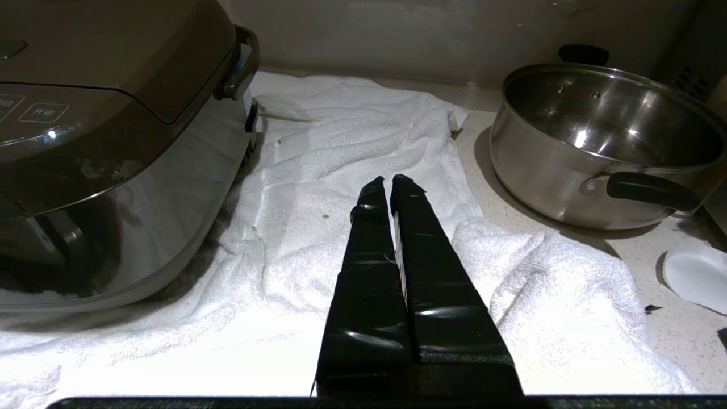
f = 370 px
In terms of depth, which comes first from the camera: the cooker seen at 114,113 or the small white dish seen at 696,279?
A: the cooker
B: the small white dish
A
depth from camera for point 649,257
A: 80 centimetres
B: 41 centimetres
B
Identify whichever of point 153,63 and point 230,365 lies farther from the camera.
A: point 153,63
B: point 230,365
B
